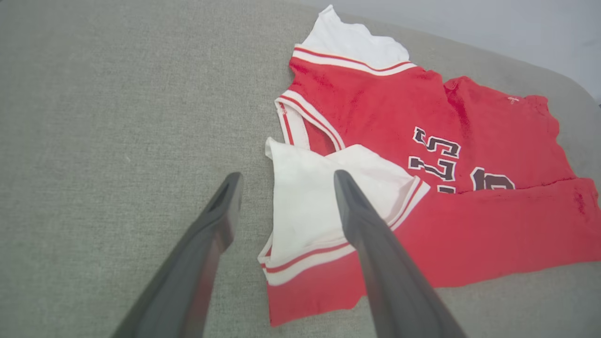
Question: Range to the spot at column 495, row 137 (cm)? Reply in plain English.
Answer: It's 29.5 cm away.

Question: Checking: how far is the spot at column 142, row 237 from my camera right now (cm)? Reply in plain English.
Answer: Approximately 16.5 cm.

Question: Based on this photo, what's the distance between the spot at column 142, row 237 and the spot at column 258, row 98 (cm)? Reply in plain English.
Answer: Somewhere around 15.7 cm.

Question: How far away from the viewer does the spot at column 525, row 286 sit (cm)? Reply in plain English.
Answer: Approximately 23.4 cm.

